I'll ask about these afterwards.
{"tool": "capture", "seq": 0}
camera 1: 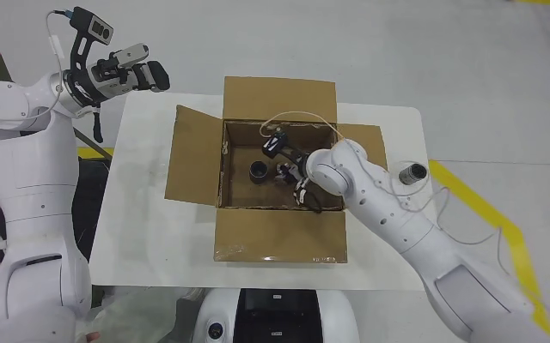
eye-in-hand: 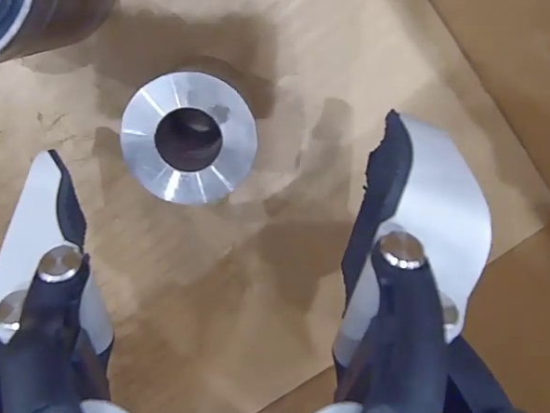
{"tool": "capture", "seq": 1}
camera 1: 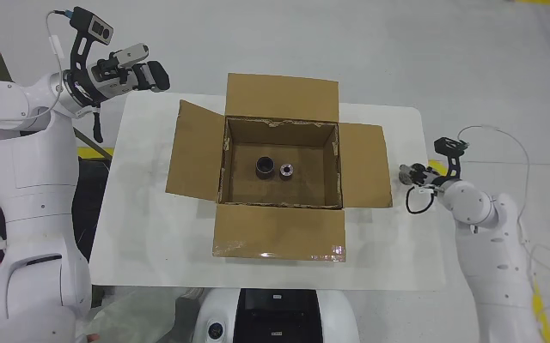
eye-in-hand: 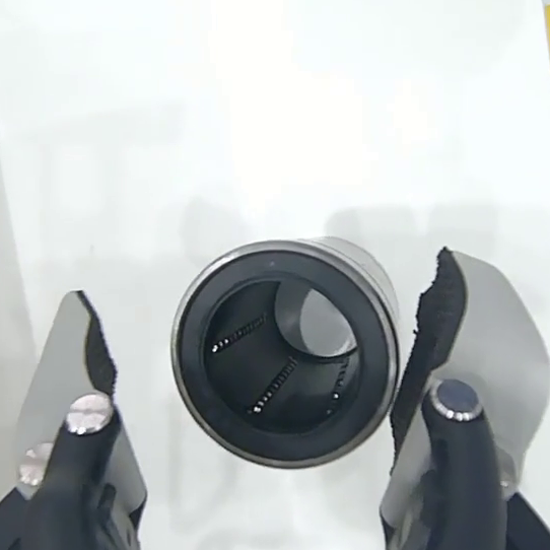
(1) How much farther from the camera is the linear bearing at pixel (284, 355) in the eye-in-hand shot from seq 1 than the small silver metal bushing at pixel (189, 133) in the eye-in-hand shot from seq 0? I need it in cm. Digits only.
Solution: 2.3
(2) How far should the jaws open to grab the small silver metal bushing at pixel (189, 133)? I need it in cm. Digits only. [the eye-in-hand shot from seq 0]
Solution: 3.7
